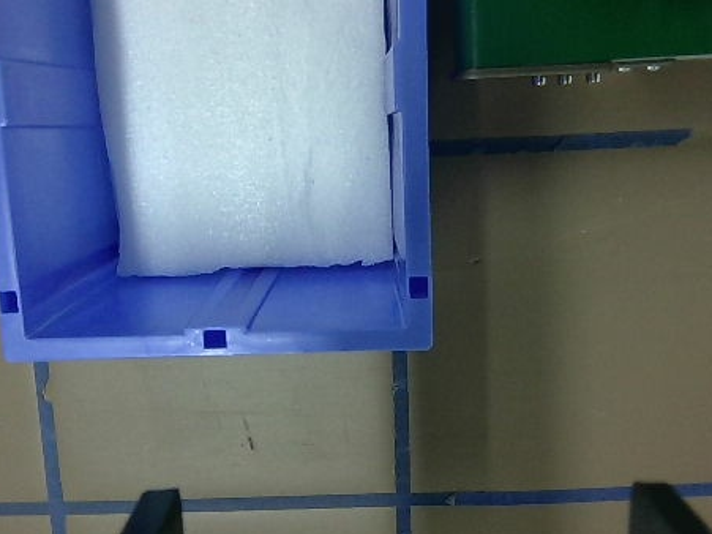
### Is it the point at (217, 30) or the point at (554, 449) that's closer to the camera?
Looks like the point at (217, 30).

### Between the point at (142, 528) and the point at (575, 285), how much farther out is the latter (centimeters)?
Around 36.0 cm, I think.

### Which is farther away in this picture, the point at (659, 392) or the point at (327, 29)?
The point at (659, 392), by depth.

